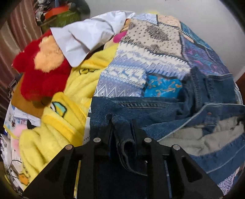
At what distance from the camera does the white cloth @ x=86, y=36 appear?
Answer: 250 millimetres
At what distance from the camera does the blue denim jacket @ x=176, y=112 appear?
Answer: 141 millimetres
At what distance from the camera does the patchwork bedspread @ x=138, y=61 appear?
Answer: 207 millimetres
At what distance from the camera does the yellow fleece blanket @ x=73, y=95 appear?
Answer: 166 millimetres
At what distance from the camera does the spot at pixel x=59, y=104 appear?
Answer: 148 millimetres
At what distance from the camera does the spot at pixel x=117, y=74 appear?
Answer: 169 millimetres
